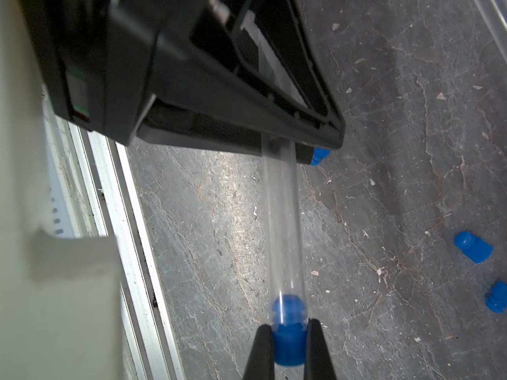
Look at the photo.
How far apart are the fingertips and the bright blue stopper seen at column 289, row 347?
1.1 centimeters
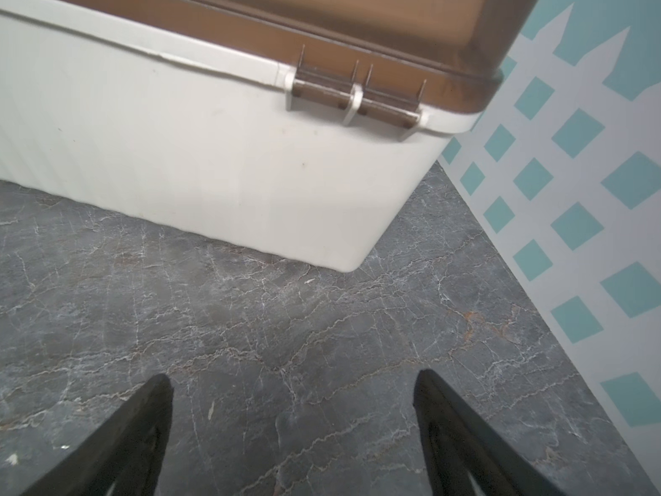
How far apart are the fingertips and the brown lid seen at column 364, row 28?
13.3 centimeters
